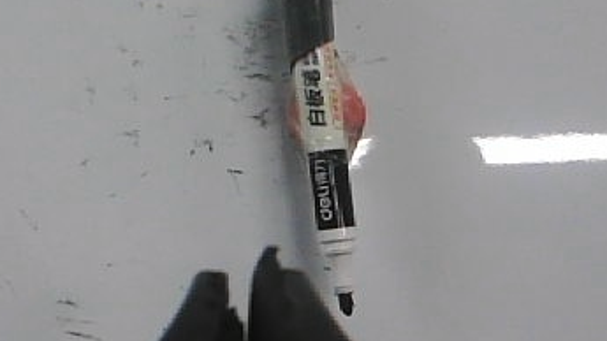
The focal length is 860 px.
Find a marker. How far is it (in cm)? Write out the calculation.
Location: (329, 113)
Edge pixels: (294, 131), (363, 116)
Span in the image = sqrt((363 - 294)^2 + (131 - 116)^2) = 71 px
Real span ≈ 2.6 cm
Depth = focal length * real span / span in the image = 860 * 2.6 / 71 = 31.5 cm
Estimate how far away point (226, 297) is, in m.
0.120
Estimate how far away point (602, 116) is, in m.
0.330
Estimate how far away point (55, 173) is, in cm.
33.7
